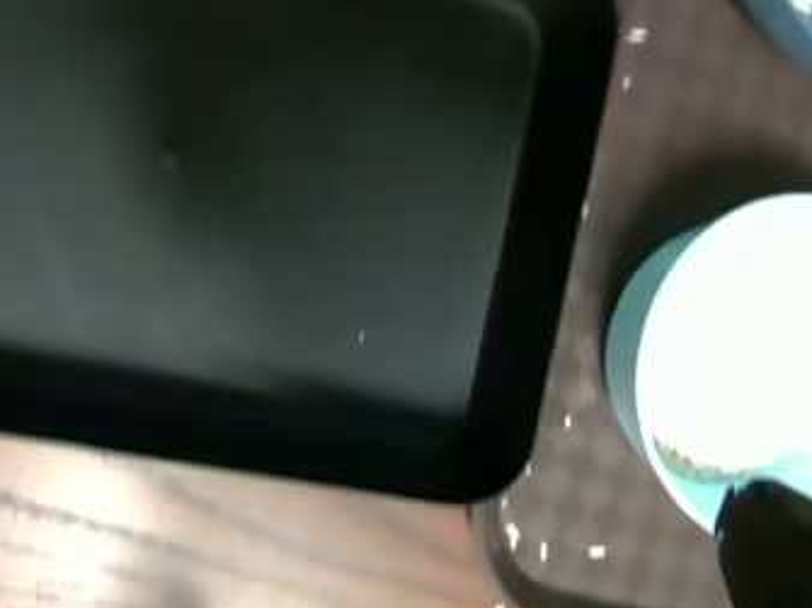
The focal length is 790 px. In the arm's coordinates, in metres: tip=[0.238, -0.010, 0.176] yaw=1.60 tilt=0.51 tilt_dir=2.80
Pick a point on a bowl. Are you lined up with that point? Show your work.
Bowl: at (776, 369)
Spot straight below the gripper: (244, 345)
Error right in the image ~ 0.204 m
Error up in the image ~ -0.011 m
Image right, in the arm's axes = (cos(yaw), sin(yaw)) = (cos(1.60), sin(1.60)) = (-0.029, 1.000)
Image up, in the arm's axes = (-sin(yaw), cos(yaw)) = (-1.000, -0.029)
Move = error right * image right + error up * image up = 0.204 * (-0.029, 1.000) + (-0.011) * (-1.000, -0.029) = (0.005, 0.204) m
Goal = tip + move = (0.238, -0.010) + (0.005, 0.204) = (0.243, 0.194) m
Length of the move = sqrt(0.005**2 + 0.204**2) = 0.204 m
Lined up (within 0.02 m)? 0.204 >= 0.02, so no
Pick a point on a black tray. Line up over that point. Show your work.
Black tray: at (153, 170)
Spot straight below the gripper: (244, 345)
Error right in the image ~ -0.032 m
Error up in the image ~ 0.060 m
Image right, in the arm's axes = (cos(yaw), sin(yaw)) = (cos(1.60), sin(1.60)) = (-0.029, 1.000)
Image up, in the arm's axes = (-sin(yaw), cos(yaw)) = (-1.000, -0.029)
Move = error right * image right + error up * image up = -0.032 * (-0.029, 1.000) + 0.060 * (-1.000, -0.029) = (-0.059, -0.034) m
Goal = tip + move = (0.238, -0.010) + (-0.059, -0.034) = (0.179, -0.044) m
Length of the move = sqrt((-0.059)**2 + (-0.034)**2) = 0.068 m
Lined up before moving (within 0.02 m)? 0.068 >= 0.02, so no
